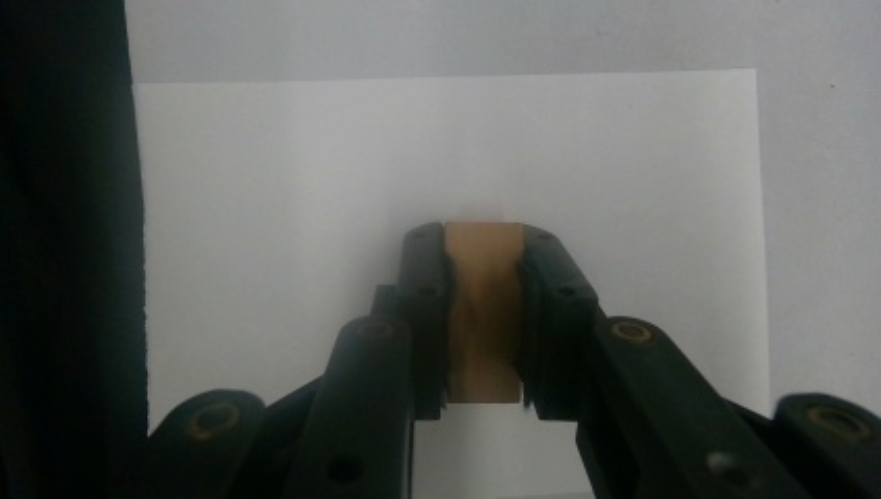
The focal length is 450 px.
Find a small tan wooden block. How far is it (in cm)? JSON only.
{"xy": [483, 312], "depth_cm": 8.8}
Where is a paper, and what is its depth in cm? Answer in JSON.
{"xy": [626, 188], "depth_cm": 11.0}
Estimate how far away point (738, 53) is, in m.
0.112
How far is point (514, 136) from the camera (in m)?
0.109
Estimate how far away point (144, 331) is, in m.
0.107
